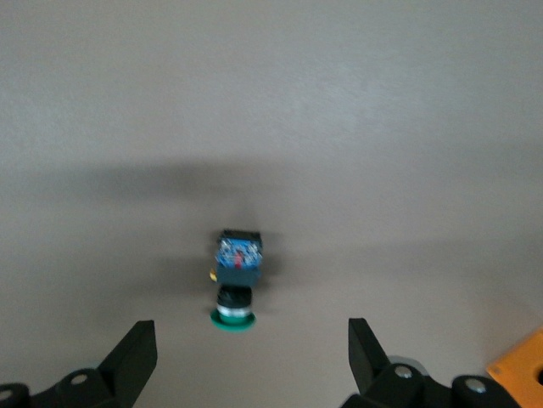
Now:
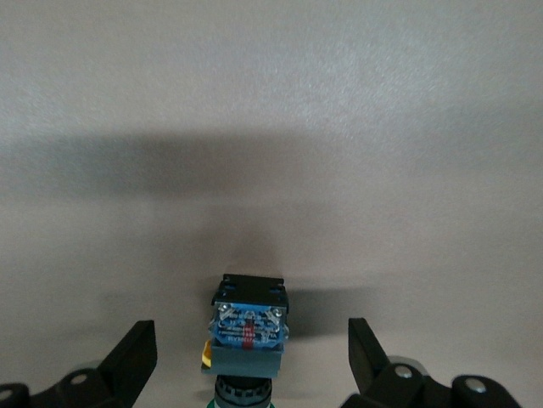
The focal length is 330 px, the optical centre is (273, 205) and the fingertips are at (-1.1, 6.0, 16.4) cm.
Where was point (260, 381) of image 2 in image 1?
[245, 289]
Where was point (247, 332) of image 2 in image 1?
[238, 258]
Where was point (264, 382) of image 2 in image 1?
[247, 291]
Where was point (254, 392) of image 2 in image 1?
[240, 296]
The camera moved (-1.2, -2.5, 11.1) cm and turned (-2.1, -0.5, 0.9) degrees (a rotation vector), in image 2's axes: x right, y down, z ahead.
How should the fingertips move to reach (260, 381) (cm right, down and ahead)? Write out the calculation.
Match in image 1: (245, 289)
Lens distortion: small
Corrected for the turn = (245, 289) rotated by (2.1, 0.5, -0.9) degrees = (249, 277)
Disparity in y = 277 - 381 = -104 px
Pixels from centre = 277 - 205 = 72 px
Depth = (focal length * move down - pixels from centre * move ahead) / disparity = (330 * (-2.5) - 72 * 11.1) / (-104) = (-825 - 799.2) / (-104) = -1624.2 / (-104) = 15.6 cm
Right of the camera = (x - centre x) * depth / focal length = (260 - 273) * 15.6 / 330 = -0.6 cm
Down from the camera = (y - centre y) * depth / focal length = (381 - 205) * 15.6 / 330 = 8.3 cm
From the fingertips = (right, down, depth) - fingertips = (-0.6, 8.3, 15.6) - (-1.1, 6.0, 16.4) = (0.5, 2.3, -0.8) cm
Between the fingers? no
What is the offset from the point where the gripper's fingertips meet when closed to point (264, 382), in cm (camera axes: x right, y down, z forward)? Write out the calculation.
Match in image 1: (247, 291)
Lens distortion: small
Corrected for the turn = (247, 291) rotated by (2.1, 0.5, -0.9) degrees = (251, 279)
Disparity in y = 279 - 382 = -103 px
Pixels from centre = 279 - 205 = 74 px
Depth = (focal length * move down - pixels from centre * move ahead) / disparity = (330 * (-2.5) - 74 * 11.1) / (-103) = (-825 - 821.4) / (-103) = -1646.4 / (-103) = 16.0 cm
Right of the camera = (x - centre x) * depth / focal length = (264 - 273) * 16.0 / 330 = -0.4 cm
Down from the camera = (y - centre y) * depth / focal length = (382 - 205) * 16.0 / 330 = 8.6 cm
From the fingertips = (right, down, depth) - fingertips = (-0.4, 8.6, 16.0) - (-1.1, 6.0, 16.4) = (0.7, 2.6, -0.4) cm
Between the fingers? no
